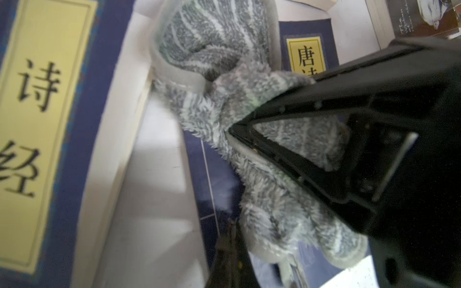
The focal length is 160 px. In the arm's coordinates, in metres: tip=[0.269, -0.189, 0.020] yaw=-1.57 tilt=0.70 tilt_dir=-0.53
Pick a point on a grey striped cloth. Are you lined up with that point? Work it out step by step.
Grey striped cloth: at (249, 99)
Spot straight below the gripper: (223, 225)
Error right in the picture ≈ -0.002 m
Error up in the picture ≈ 0.066 m
Picture right, in the arm's axes = (cos(yaw), sin(yaw)) = (cos(-1.57), sin(-1.57)) = (0.001, -1.000)
Picture up, in the arm's axes = (-sin(yaw), cos(yaw)) = (1.000, 0.001)
Move = error right × picture right + error up × picture up = -0.002 × (0.001, -1.000) + 0.066 × (1.000, 0.001) = (0.066, 0.002) m
New position = tip + move = (0.269, -0.189) + (0.066, 0.002) = (0.335, -0.187) m
Length of the move = √(0.066² + 0.002²) = 0.066 m
Lined up (within 0.02 m)? 0.066 ≥ 0.02, so no
